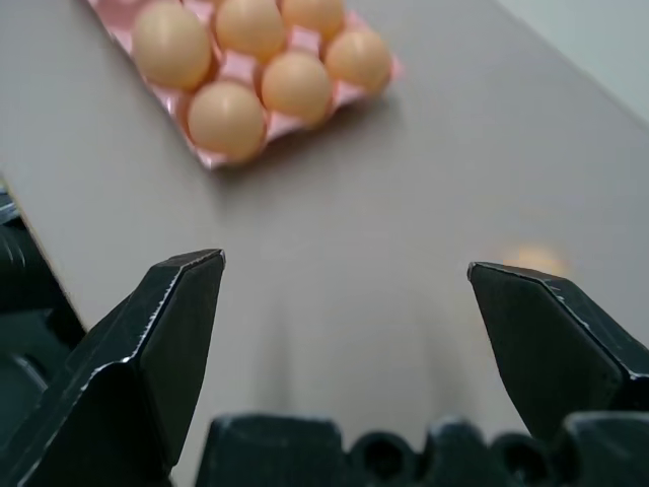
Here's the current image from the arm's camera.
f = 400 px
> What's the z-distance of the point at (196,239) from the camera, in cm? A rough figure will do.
20 cm
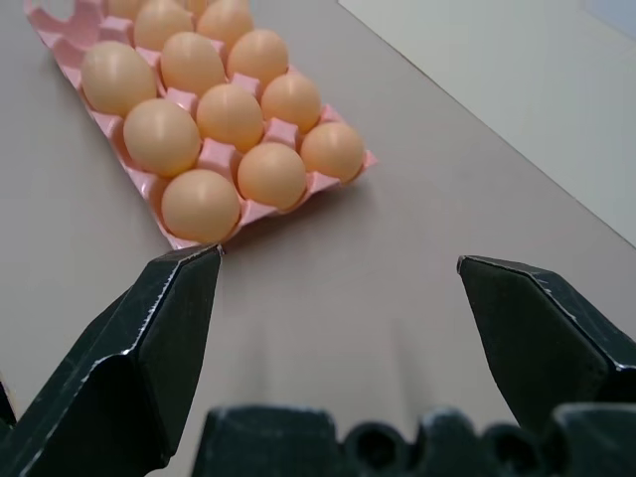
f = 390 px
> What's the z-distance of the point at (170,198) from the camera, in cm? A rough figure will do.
20 cm
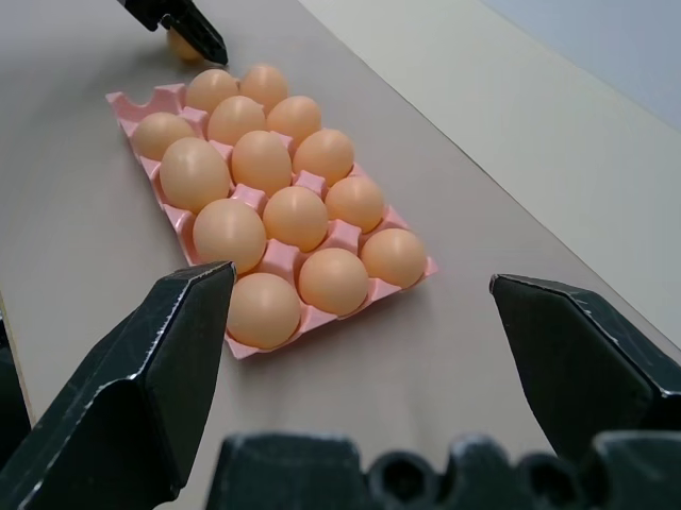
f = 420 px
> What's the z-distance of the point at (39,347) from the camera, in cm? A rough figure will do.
21 cm
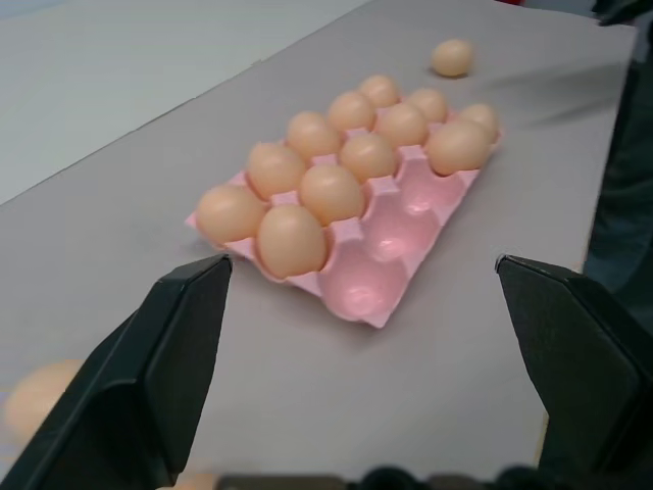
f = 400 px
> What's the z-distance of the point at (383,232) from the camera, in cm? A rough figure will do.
26 cm
